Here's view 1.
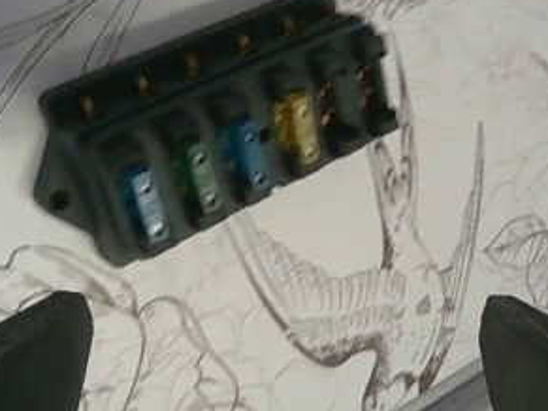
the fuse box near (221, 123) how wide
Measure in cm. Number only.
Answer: 5
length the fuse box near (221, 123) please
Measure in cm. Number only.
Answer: 10
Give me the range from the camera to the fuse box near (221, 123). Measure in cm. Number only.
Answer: 19
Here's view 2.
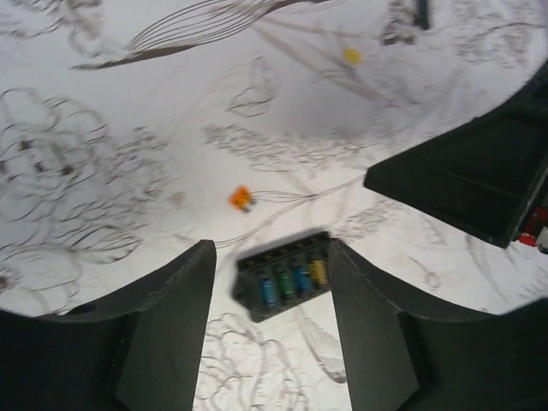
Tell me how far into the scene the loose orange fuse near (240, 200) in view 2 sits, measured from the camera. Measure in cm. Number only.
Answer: 28
